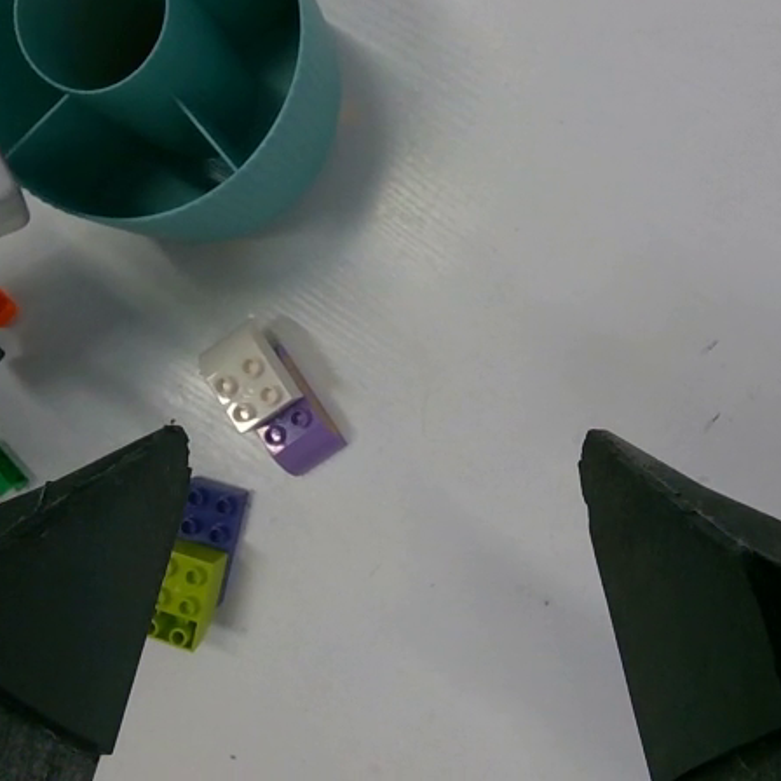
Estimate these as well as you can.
(1) If this image were a map with north pointing up, which of the purple-and-yellow brick located at 197,555 or the purple-and-white brick located at 271,400 would lie further north?
Solution: The purple-and-white brick.
(2) If a printer prints this photo starting from its top edge, which of the purple-and-yellow brick located at 197,555 or the purple-and-white brick located at 271,400 gets printed first?
Solution: The purple-and-white brick.
(3) With x growing to the right, is centre_x minus the purple-and-yellow brick located at 197,555's x less than zero?
Solution: No.
